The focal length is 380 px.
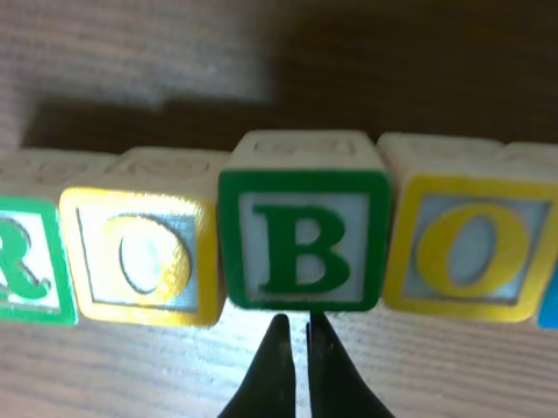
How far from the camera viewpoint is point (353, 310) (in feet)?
0.242

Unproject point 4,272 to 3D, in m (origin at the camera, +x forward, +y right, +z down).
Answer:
(0.078, -0.056, 0.013)

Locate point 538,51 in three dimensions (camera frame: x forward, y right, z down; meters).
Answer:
(0.081, 0.057, -0.035)

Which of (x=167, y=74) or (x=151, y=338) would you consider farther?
(x=151, y=338)

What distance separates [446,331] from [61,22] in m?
0.131

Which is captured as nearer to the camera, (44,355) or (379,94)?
(379,94)

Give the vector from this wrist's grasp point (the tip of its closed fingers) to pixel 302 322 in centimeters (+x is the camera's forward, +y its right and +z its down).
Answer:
(2.0, 0.5, 0.0)

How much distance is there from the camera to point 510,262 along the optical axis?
67 millimetres

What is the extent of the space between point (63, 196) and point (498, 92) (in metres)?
0.094

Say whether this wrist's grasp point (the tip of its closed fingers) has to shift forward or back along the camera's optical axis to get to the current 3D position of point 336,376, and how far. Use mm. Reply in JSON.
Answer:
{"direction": "back", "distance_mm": 32}

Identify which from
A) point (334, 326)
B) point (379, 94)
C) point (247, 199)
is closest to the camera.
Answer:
point (247, 199)

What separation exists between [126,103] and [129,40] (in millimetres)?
15

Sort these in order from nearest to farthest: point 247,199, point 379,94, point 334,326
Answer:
1. point 247,199
2. point 379,94
3. point 334,326

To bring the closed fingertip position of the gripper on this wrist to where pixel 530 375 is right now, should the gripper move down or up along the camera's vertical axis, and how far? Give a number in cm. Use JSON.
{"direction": "down", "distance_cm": 1.8}

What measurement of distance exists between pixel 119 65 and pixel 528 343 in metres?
0.137

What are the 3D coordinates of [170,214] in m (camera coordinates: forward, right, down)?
(0.070, -0.020, 0.001)

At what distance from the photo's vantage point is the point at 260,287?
73 mm

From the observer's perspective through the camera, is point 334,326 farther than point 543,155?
Yes

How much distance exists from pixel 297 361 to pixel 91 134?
0.296 feet

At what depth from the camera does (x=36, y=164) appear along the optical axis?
8.8 cm

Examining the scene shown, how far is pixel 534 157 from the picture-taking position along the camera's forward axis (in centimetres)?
7.6

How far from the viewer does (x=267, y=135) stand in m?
0.087

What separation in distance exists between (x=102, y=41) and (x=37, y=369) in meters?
0.113

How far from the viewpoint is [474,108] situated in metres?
0.087

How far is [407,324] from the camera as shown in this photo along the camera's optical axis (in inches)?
4.41

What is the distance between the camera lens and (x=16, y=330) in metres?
0.126

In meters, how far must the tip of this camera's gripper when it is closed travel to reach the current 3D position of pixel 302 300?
0.027
